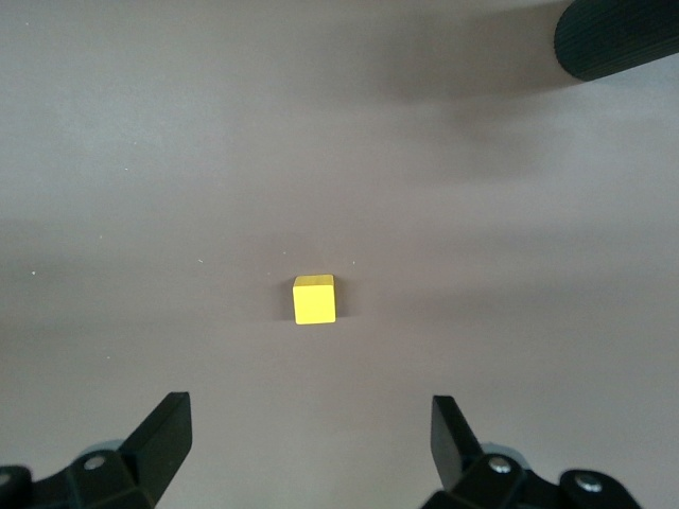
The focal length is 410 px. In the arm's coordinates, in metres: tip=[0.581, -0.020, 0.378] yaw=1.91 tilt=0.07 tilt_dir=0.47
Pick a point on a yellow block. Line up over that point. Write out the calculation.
Yellow block: at (312, 291)
Spot straight below the gripper: (328, 246)
Gap right in the image ≈ -0.018 m
Gap up in the image ≈ -0.046 m
Image right, in the arm's axes = (cos(yaw), sin(yaw)) = (cos(1.91), sin(1.91)) = (-0.333, 0.943)
Image up, in the arm's axes = (-sin(yaw), cos(yaw)) = (-0.943, -0.333)
Move = gap right · image right + gap up · image up = -0.018 · (-0.333, 0.943) + (-0.046) · (-0.943, -0.333) = (0.049, -0.002) m
New position = tip + move = (0.581, -0.020) + (0.049, -0.002) = (0.630, -0.022) m
Length of the move = √(0.049² + (-0.002)²) = 0.049 m
Lined up to begin with (within 0.02 m)? 0.049 ≥ 0.02, so no
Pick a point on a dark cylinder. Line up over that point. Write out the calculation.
Dark cylinder: at (605, 37)
Spot straight below the gripper: (328, 246)
Gap right in the image ≈ 0.274 m
Gap up in the image ≈ 0.221 m
Image right, in the arm's axes = (cos(yaw), sin(yaw)) = (cos(1.91), sin(1.91)) = (-0.333, 0.943)
Image up, in the arm's axes = (-sin(yaw), cos(yaw)) = (-0.943, -0.333)
Move = gap right · image right + gap up · image up = 0.274 · (-0.333, 0.943) + 0.221 · (-0.943, -0.333) = (-0.300, 0.185) m
New position = tip + move = (0.581, -0.020) + (-0.300, 0.185) = (0.281, 0.165) m
Length of the move = √((-0.300)² + 0.185²) = 0.352 m
Lined up to begin with (within 0.02 m)? 0.352 ≥ 0.02, so no
